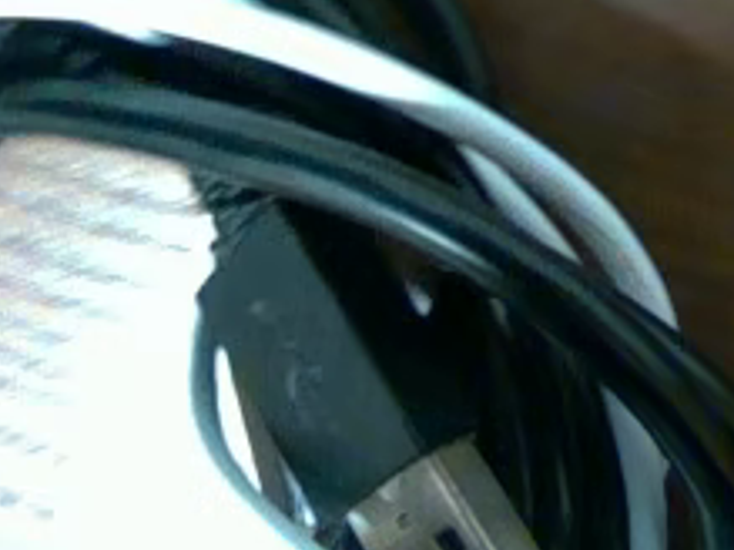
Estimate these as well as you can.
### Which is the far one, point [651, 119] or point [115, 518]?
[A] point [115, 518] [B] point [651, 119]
[A]

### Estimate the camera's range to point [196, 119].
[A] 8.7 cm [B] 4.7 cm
[A]

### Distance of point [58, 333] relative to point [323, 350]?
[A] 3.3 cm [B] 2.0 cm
[A]

